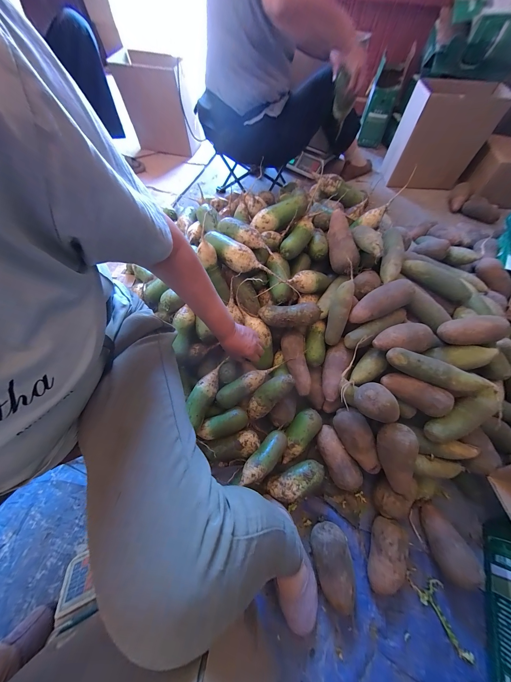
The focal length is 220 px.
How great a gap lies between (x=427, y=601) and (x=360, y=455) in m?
0.30

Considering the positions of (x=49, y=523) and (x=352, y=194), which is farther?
(x=352, y=194)

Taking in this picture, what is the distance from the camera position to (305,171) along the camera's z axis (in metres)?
1.15

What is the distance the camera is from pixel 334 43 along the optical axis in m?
0.57

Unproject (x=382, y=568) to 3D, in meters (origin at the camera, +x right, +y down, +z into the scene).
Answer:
(0.262, 0.467, 0.458)

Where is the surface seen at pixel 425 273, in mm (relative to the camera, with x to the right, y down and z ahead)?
(457, -182, 599)

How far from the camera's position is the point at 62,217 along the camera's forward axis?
0.462ft

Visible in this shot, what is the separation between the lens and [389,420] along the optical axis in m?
0.47

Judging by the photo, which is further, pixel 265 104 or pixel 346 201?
pixel 346 201

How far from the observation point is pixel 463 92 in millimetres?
889

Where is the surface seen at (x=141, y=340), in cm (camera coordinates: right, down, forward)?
(-17.1, 0.0, 33.6)

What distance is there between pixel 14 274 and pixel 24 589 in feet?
2.50

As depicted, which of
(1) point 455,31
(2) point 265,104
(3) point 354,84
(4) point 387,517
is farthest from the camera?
(1) point 455,31

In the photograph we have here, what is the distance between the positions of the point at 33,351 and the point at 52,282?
5.4 cm

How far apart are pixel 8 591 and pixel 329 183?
1.47m

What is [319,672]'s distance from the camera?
1.391 feet

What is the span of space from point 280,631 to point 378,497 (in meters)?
0.33

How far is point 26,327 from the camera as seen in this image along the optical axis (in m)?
0.16

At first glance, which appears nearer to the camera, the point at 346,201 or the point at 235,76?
the point at 235,76

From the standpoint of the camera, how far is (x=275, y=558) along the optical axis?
278mm

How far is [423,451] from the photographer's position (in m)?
0.50

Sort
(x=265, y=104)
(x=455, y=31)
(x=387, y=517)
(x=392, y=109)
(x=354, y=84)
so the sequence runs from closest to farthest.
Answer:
(x=387, y=517) → (x=354, y=84) → (x=265, y=104) → (x=455, y=31) → (x=392, y=109)

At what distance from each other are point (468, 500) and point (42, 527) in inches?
40.14
